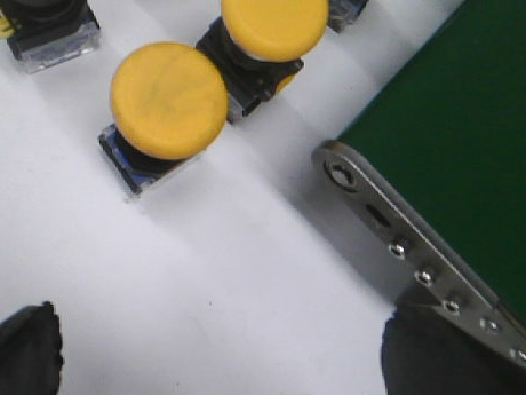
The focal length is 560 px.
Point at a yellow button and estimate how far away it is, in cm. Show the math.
Pixel: (273, 2)
Edges: (222, 12), (327, 12)
Size in pixels = 327 - 222 = 105 px
Actual size ≈ 3.7 cm
Distance from the camera = focal length * actual size / size in pixels = 560 * 3.7 / 105 = 19.7 cm
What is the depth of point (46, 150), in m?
0.24
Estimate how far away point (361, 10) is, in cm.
26.1
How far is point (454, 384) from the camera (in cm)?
9.1
